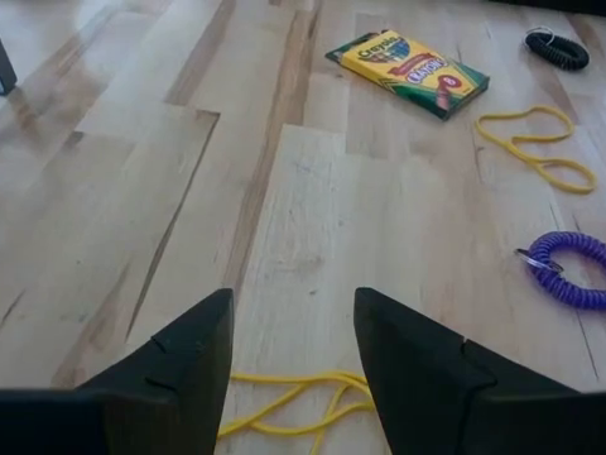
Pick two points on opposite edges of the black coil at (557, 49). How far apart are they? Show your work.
Real size ≈ 5.5 cm
Edges: (528, 35), (586, 64)
Size in the image = sqrt((586 - 528)^2 + (64 - 35)^2) = 65 px
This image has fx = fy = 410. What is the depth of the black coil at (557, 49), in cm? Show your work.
Distance from the camera = focal length * real size / size in the image = 410 * 5.5 / 65 = 34.7 cm
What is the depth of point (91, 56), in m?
0.325
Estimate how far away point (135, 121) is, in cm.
27.5
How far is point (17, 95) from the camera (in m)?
0.286
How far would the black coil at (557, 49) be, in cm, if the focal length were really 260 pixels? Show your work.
Distance from the camera = focal length * real size / size in the image = 260 * 5.5 / 65 = 22.0 cm
